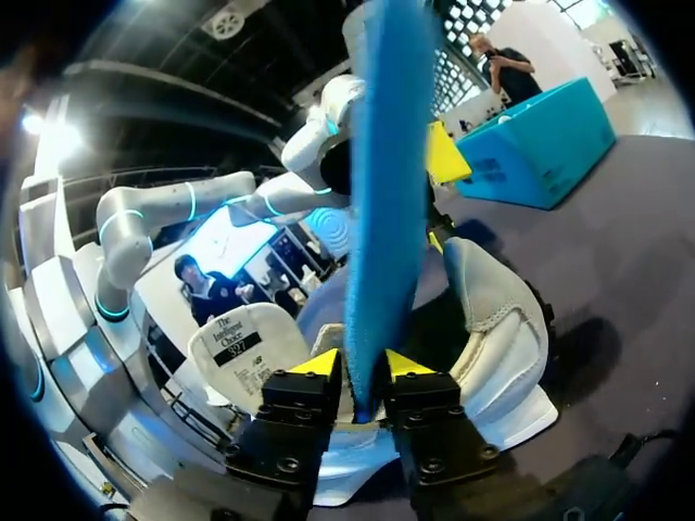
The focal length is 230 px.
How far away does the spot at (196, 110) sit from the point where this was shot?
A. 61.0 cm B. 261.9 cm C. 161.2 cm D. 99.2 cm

B

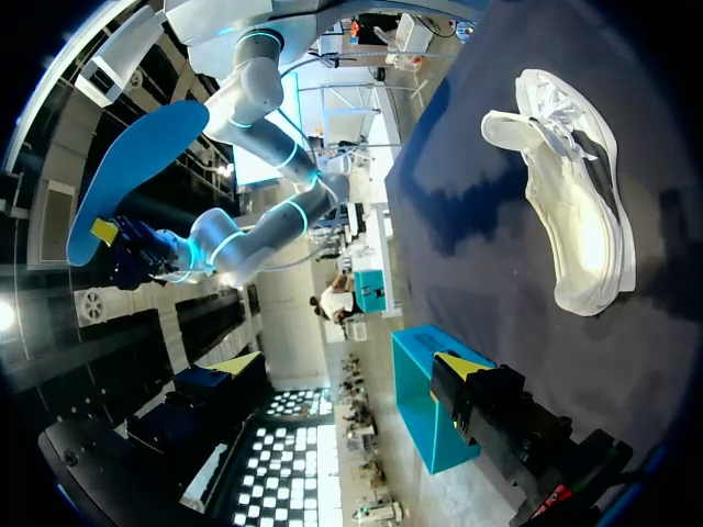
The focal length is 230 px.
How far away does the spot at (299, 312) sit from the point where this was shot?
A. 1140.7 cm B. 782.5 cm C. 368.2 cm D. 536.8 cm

B

